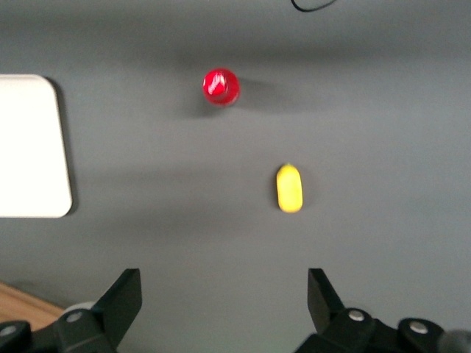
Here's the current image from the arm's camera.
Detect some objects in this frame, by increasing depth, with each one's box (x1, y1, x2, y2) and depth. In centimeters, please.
- red round object: [202, 68, 240, 106], 32.8 cm
- yellow capsule-shaped object: [277, 164, 302, 213], 48.5 cm
- white rectangular tray: [0, 75, 72, 218], 53.9 cm
- brown wooden board: [0, 282, 63, 330], 57.4 cm

